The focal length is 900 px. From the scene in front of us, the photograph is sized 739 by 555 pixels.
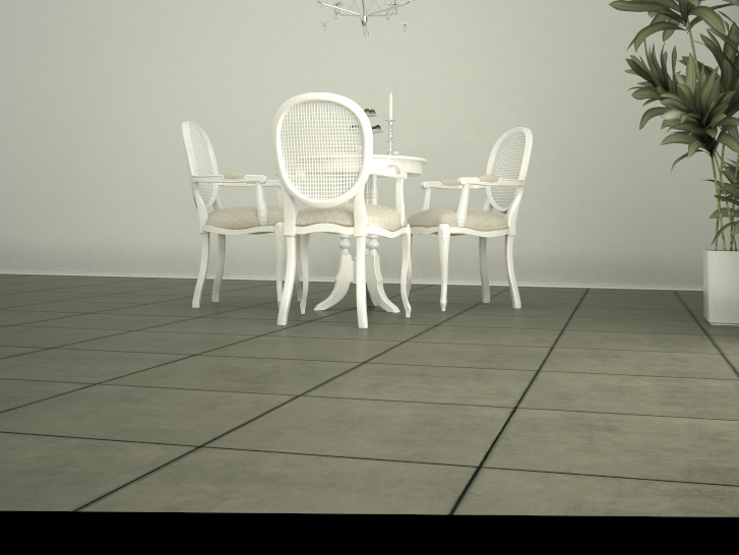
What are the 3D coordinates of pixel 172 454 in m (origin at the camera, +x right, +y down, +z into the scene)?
(-0.39, 0.35, 1.87)

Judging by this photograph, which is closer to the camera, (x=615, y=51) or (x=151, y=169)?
(x=615, y=51)

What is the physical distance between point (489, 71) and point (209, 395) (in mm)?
5149

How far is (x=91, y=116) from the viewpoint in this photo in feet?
26.4

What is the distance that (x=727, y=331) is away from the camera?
403cm

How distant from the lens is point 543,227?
276 inches

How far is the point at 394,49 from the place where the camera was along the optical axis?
7250 millimetres

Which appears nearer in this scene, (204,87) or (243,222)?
(243,222)

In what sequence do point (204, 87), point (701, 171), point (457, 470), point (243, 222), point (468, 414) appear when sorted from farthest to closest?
point (204, 87), point (701, 171), point (243, 222), point (468, 414), point (457, 470)

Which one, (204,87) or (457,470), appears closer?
(457,470)

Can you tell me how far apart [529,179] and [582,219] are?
0.52m

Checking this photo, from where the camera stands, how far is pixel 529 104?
6975 mm

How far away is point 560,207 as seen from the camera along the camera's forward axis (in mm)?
6954

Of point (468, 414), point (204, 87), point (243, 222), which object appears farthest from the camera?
point (204, 87)

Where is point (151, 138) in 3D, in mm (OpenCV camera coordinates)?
(-1919, -1220, 7898)

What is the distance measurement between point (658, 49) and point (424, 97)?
6.15ft

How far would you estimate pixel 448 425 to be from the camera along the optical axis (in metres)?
2.14

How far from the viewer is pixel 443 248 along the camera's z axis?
490cm

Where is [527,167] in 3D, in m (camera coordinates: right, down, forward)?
(0.90, -0.63, 5.09)

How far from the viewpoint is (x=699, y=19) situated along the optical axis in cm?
432

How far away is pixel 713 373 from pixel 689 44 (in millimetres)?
4474

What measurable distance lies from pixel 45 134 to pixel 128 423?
22.0 ft

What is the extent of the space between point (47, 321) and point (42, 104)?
14.8 ft
